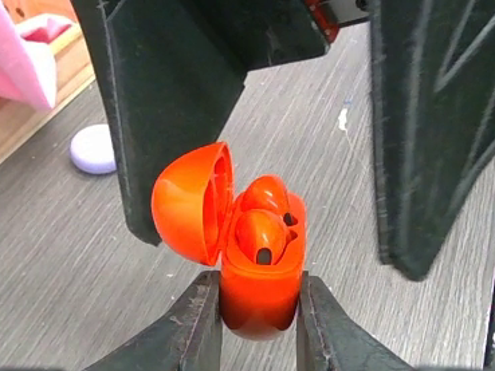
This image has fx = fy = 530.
**Question:** Given the location of the lilac round disc at (93, 156), what camera-frame translation (left/right, up/down, forward/back) would bring the glossy orange charging case at (195, 208) to it? Measure in centimetres. Use signs: + is left and up and forward.
**Answer:** [12, 5, 30]

**Question:** To bring the small orange earbud at (259, 229) to the lilac round disc at (93, 156), should the robot move it toward the left or the right side of the image?
**Answer:** left

**Question:** compared to the small orange earbud at (259, 229), is the lilac round disc at (93, 156) farther from or closer to the camera?
**Answer:** farther

**Question:** Is the small orange earbud at (259, 229) narrow enough to grasp if the fingers open to 3 centimetres?
**Answer:** yes

**Question:** If the robot picked up the lilac round disc at (93, 156) and carried it over to the small orange earbud at (259, 229), would it move up or down in the image?
**Answer:** down

